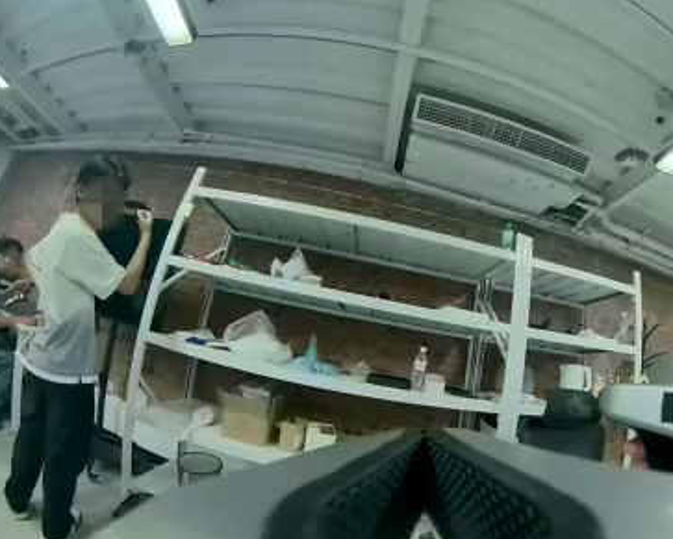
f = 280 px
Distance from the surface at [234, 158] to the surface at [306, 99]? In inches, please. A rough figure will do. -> 32in
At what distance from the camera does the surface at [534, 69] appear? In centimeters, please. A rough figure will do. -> 113cm
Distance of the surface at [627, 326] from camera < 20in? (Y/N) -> N
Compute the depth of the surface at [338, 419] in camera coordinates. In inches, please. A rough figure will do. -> 68in
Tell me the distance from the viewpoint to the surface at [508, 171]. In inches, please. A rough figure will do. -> 61in
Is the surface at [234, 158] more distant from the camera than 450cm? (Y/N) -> N
